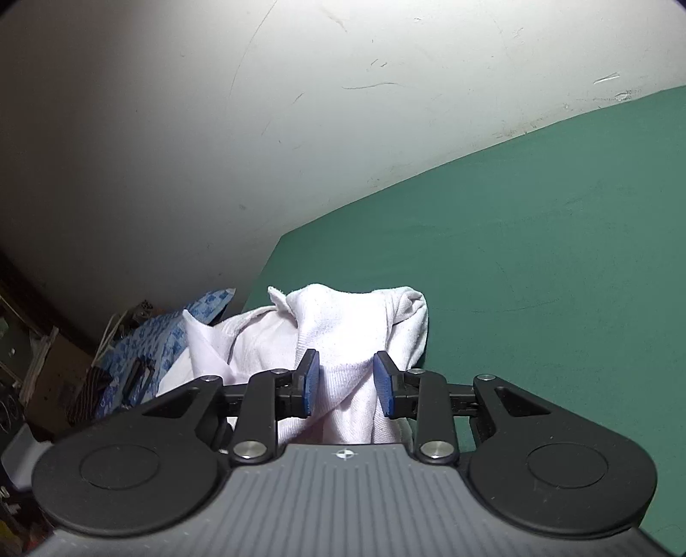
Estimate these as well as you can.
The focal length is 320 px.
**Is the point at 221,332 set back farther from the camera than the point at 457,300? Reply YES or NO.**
YES

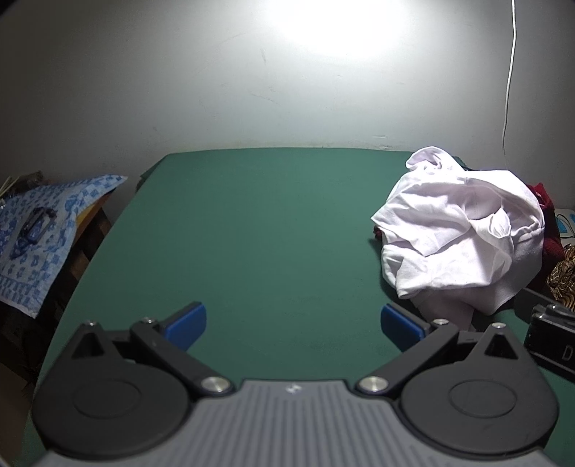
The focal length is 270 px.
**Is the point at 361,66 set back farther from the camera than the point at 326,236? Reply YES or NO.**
YES

